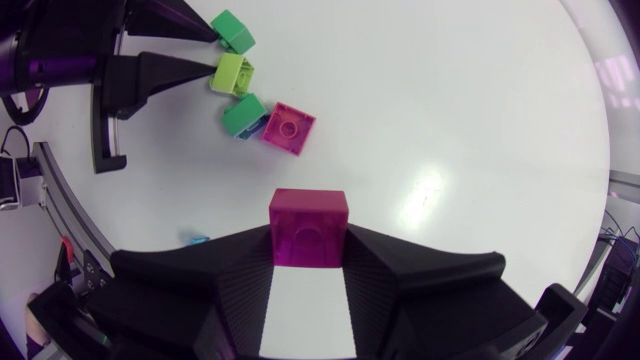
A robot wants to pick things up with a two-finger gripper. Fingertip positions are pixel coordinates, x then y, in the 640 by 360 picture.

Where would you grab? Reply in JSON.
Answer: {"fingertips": [[276, 175], [309, 88]]}

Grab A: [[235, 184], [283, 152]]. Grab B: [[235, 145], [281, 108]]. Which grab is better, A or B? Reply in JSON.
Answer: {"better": "B", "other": "misses"}

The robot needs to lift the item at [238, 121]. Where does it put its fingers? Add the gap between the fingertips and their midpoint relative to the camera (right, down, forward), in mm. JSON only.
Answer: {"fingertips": [[235, 160], [277, 80]], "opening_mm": 75, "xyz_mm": [-45, -39, 178]}

